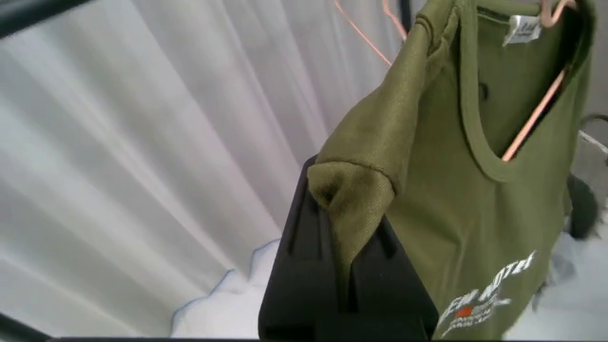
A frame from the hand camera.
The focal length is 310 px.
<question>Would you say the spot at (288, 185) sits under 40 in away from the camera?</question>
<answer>no</answer>
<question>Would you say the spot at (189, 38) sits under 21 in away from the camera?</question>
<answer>no</answer>
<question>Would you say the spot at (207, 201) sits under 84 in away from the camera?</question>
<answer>yes</answer>
